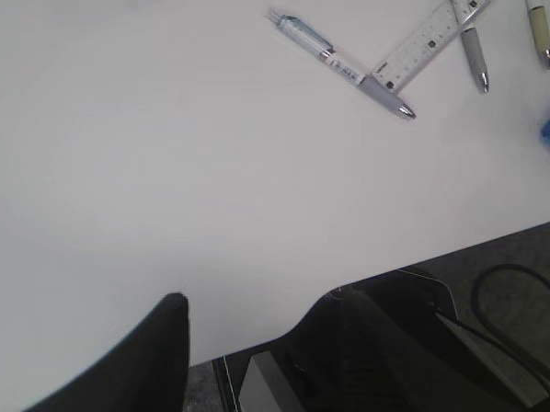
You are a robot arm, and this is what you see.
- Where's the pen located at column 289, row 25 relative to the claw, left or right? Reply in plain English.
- The pen located at column 289, row 25 lies to the gripper's right.
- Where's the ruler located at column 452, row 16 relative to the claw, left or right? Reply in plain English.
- The ruler located at column 452, row 16 lies to the gripper's right.
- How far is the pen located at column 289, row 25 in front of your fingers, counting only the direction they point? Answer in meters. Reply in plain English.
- The approach-axis offset between the TCP and the pen located at column 289, row 25 is 0.296 meters.
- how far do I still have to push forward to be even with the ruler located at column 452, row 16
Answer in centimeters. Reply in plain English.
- Depth-wise, along the approach, the ruler located at column 452, row 16 lies in front of the fingers by 32.2 centimeters.
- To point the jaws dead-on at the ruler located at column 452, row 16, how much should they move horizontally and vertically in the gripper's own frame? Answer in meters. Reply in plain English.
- The sideways and vertical offset from the gripper's axis to the ruler located at column 452, row 16 is 0.163 meters right and 0.084 meters up.
